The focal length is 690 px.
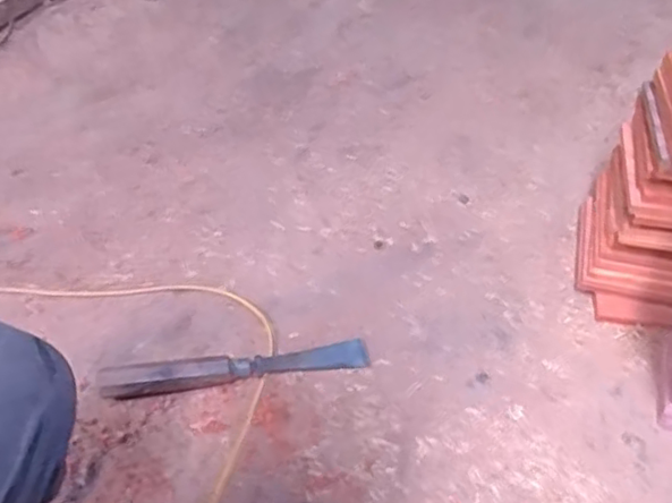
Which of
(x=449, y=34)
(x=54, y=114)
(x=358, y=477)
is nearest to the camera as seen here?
(x=358, y=477)

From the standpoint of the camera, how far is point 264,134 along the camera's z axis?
3.515ft

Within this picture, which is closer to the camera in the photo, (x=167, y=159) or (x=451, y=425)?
(x=451, y=425)

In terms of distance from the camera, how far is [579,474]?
0.681m

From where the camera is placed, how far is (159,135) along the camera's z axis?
3.491ft

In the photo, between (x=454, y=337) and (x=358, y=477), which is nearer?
(x=358, y=477)

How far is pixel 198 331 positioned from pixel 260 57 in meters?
0.598

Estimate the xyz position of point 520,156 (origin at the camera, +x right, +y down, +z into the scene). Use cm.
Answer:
(27.9, -14.3, 104.5)

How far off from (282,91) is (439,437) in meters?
0.674

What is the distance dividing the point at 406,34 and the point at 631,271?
0.680m

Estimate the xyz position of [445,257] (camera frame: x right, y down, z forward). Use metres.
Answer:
(0.145, 0.008, 0.908)

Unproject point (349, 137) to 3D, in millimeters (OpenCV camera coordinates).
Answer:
(21, -177, 1072)

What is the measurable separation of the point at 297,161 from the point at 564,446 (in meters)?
0.557

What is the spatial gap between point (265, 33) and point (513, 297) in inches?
27.87

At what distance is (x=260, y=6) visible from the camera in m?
1.358

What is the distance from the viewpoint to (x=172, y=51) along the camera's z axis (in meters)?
1.214

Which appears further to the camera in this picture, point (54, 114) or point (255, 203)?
point (54, 114)

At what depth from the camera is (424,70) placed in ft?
3.993

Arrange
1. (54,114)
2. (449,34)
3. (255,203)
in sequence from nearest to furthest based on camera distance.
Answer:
(255,203) → (54,114) → (449,34)

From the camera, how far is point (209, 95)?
1166 mm

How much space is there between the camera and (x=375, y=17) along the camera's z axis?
52.30 inches

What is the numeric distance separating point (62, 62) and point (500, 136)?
0.759 m

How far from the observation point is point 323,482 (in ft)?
2.226
